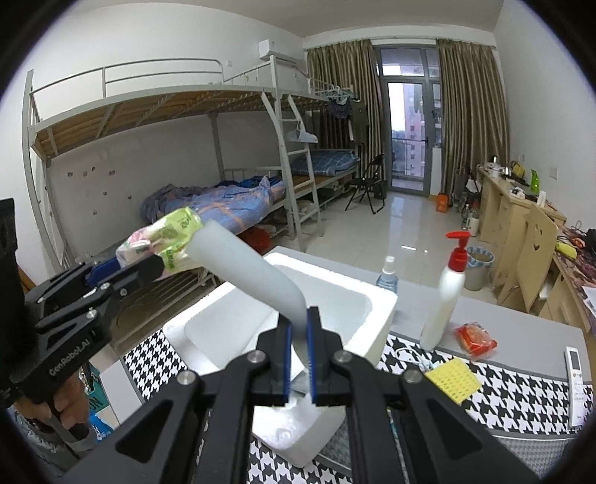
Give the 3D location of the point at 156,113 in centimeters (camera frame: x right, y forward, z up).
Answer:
(-117.8, 135.3, 116.6)

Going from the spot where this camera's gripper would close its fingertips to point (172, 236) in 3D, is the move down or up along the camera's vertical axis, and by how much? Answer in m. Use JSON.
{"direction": "up", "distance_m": 0.049}

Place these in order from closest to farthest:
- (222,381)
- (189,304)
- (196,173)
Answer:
(222,381) → (189,304) → (196,173)

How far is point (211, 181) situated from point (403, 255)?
7.150 feet

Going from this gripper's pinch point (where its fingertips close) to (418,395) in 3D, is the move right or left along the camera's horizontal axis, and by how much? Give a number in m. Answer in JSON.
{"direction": "right", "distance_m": 0.037}

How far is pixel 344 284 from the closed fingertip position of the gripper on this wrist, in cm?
11.4

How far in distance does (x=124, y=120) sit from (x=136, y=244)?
74.46 inches

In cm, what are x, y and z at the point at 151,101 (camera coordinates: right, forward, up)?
(-97.0, 101.2, 99.9)

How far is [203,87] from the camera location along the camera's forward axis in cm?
109.6

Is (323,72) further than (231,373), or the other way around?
(323,72)

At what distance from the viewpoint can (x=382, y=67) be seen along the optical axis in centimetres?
260.5

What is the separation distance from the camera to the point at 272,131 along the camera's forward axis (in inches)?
117.95

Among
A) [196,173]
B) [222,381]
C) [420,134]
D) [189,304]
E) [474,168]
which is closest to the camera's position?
[222,381]

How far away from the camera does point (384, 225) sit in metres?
2.451

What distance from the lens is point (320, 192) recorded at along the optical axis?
313.0 cm

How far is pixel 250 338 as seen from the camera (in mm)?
285

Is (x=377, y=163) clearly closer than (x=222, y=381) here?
No

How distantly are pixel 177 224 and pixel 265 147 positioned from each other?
3191 mm

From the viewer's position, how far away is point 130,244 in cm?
13.3

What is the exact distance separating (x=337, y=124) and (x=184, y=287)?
11.194 feet

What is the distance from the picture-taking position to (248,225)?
1.495 metres

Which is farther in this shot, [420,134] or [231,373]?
[420,134]

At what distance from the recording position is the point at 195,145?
2103 mm

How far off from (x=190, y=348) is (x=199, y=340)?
45 mm

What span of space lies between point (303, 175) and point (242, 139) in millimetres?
925

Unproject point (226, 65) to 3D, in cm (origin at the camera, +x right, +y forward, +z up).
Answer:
(-89.8, 201.5, 235.0)

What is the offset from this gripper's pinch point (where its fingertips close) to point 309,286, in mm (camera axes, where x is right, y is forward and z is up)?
(11, 132, -1)
